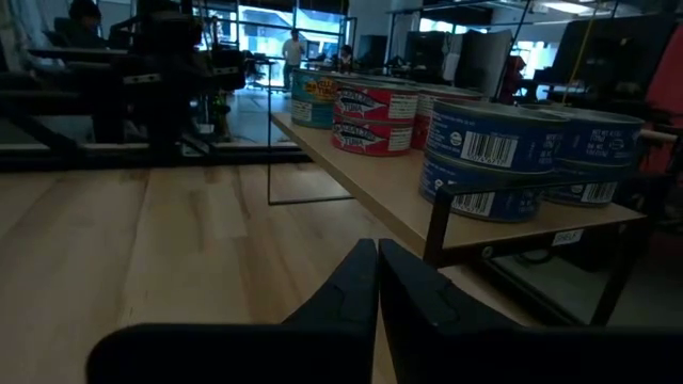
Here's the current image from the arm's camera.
the point at (x=510, y=131) distance to camera:
7.7 inches
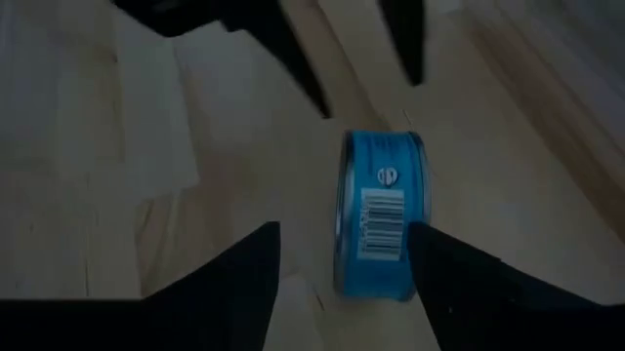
the point at (x=573, y=87) distance to camera:
10.2 inches
